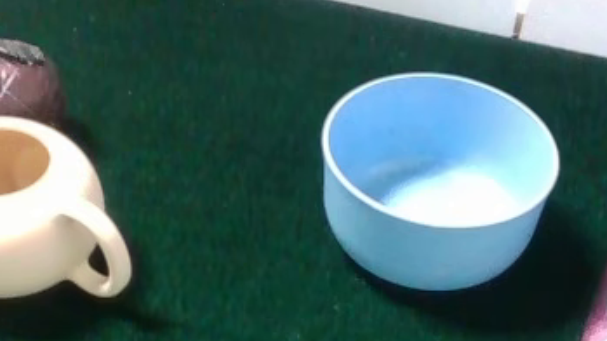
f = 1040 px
- Which way should the teapot slide to reach the farther side edge of the photo, right or left?
- Right.
- Would the bowl near column 442, row 167 appear on the left or right if this photo were shown unmirrored?
- Right.
- In a top-bottom mirrored copy of this photo, which side shows the teapot, left or right?
- Left.
- If this photo were printed as a transparency, would the bowl near column 442, row 167 appear on the right or left when viewed face-up?
- Right.
